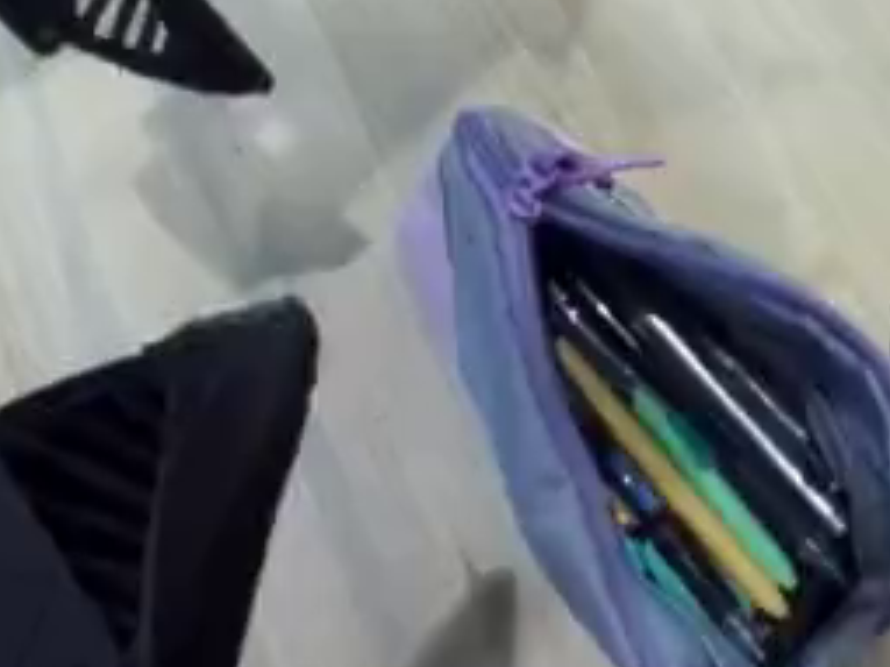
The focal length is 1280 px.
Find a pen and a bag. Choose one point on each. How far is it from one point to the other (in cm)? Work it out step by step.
Pen: pixel (595, 382), depth ≈ 41.7 cm
Bag: pixel (525, 200), depth ≈ 37.8 cm
Difference in the image plane ≈ 6.2 cm
Depth difference = 41.7 − 37.8 = 3.9 cm
Distance = √(difference in the image plane² + depth difference²) = √(6.2² + 3.9²) = 7.3 cm
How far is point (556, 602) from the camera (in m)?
0.432
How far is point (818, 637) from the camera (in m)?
0.399
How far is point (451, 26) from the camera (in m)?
0.503
